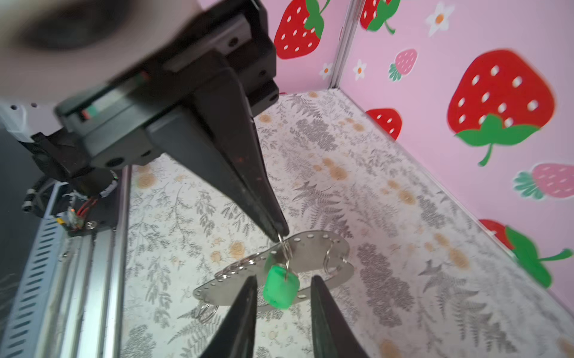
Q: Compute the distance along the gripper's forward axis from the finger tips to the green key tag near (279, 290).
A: 1.9 centimeters
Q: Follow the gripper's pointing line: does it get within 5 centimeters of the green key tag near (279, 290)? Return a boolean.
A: true
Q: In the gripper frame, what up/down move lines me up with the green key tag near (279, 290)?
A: 2.8 centimeters down
